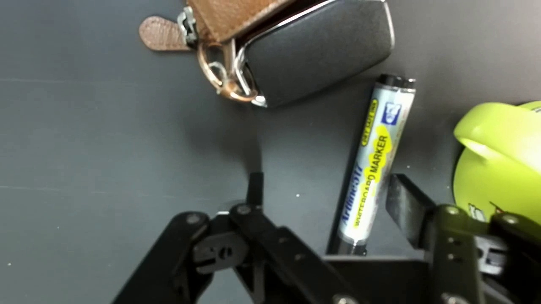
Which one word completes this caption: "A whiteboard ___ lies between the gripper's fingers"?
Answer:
marker
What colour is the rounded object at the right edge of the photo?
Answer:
It is a bright yellowish green.
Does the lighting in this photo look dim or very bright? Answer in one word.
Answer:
Dim
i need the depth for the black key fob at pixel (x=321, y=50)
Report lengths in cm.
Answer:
13.9 centimeters
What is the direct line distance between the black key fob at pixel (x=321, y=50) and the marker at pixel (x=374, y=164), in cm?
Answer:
6.2 centimeters
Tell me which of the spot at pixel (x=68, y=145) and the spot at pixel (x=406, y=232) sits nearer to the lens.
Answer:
the spot at pixel (x=406, y=232)
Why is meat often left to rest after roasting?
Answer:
To keep its juices in
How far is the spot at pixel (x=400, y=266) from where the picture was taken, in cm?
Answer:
9.3 centimeters
